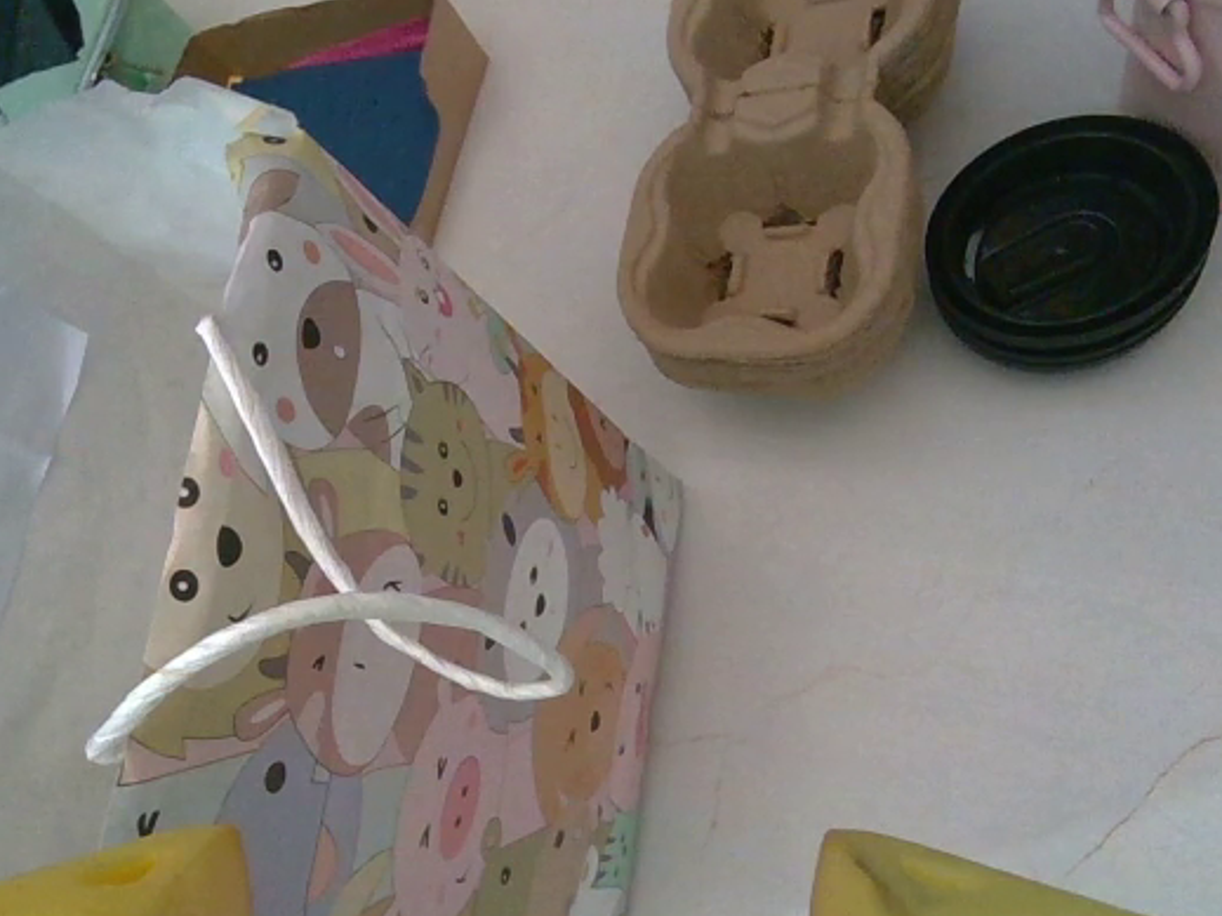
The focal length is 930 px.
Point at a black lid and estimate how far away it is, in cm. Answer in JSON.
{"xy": [1070, 241], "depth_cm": 34.0}
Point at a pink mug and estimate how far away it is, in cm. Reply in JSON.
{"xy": [1199, 34], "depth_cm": 28.1}
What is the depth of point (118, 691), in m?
0.294
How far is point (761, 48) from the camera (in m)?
0.403
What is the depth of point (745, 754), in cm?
37.0
